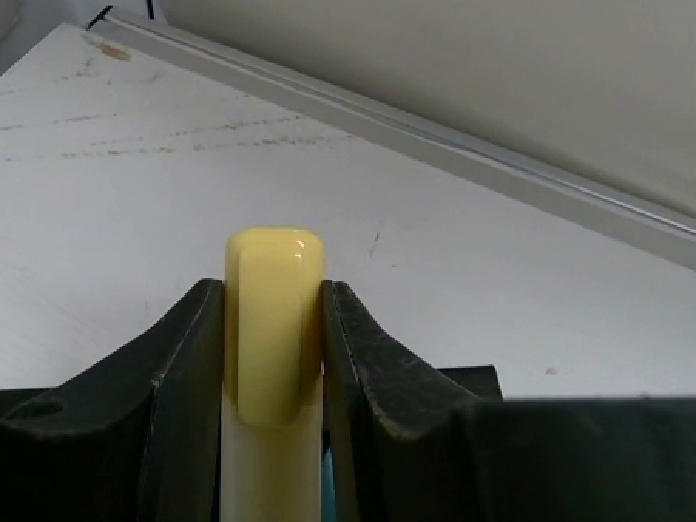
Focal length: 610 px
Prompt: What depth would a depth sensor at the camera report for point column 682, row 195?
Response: 37.3 cm

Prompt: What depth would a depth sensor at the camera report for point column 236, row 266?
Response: 13.5 cm

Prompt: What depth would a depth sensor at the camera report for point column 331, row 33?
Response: 41.0 cm

